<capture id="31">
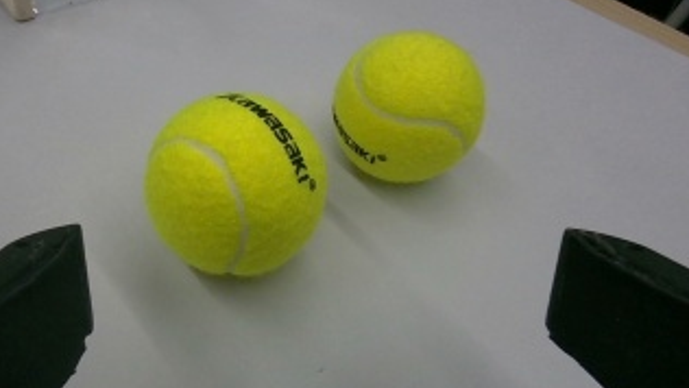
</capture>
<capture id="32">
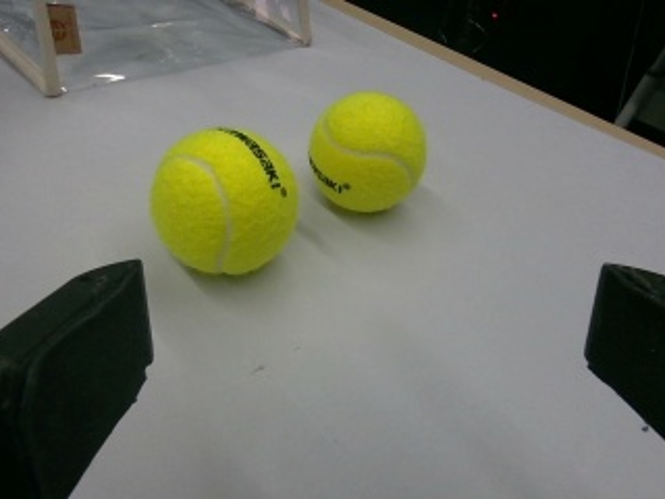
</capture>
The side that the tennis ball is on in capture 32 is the left.
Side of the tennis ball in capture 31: left.
